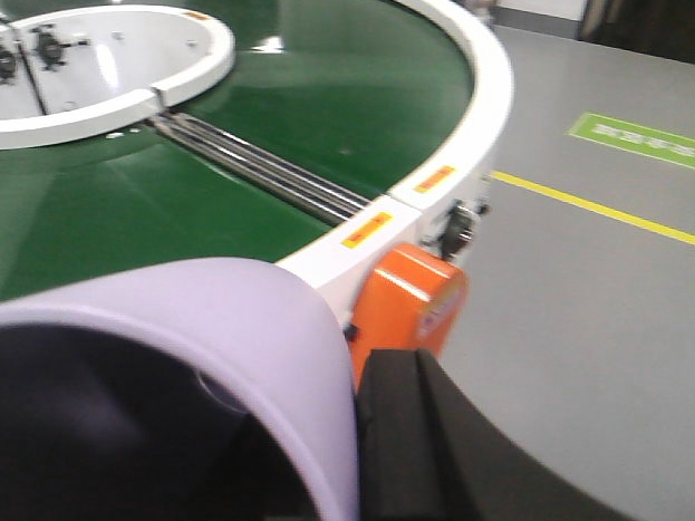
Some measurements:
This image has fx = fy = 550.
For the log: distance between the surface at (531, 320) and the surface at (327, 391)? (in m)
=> 1.59m
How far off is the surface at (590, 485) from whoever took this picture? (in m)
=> 1.24m
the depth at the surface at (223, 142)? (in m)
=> 0.89m
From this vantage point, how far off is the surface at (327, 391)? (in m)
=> 0.10m
